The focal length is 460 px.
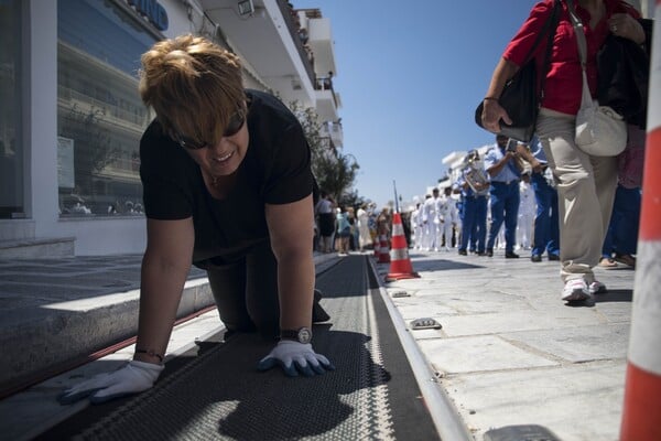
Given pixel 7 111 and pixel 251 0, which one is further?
pixel 251 0

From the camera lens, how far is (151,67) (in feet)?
4.96

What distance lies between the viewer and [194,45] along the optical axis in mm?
1562

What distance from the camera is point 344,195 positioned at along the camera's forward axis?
1421 inches

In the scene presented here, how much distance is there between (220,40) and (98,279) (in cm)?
1094

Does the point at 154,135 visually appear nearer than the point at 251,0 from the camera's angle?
Yes

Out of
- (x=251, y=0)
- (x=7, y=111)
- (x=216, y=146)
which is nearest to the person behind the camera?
(x=216, y=146)

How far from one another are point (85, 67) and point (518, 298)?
6822 mm

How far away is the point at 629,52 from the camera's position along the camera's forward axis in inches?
110

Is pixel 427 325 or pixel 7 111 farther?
pixel 7 111

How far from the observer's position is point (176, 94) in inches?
57.6

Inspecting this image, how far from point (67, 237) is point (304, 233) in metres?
5.28

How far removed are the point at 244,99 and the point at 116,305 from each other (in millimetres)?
1560

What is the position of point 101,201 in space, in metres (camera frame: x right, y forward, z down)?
(-3.54, 7.11, -0.30)

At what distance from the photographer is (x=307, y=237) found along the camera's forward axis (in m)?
1.91

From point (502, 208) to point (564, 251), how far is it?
467 cm

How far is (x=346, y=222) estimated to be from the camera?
17.5m

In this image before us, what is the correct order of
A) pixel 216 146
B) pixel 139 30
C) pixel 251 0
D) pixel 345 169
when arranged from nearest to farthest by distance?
pixel 216 146, pixel 139 30, pixel 251 0, pixel 345 169

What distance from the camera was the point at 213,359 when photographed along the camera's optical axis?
1.99 meters

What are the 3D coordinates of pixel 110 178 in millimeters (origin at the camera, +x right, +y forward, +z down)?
(-3519, 7348, -679)

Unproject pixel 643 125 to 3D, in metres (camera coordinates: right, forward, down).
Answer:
(1.91, 2.79, -0.58)

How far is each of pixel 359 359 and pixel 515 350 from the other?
631mm

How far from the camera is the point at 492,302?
120 inches
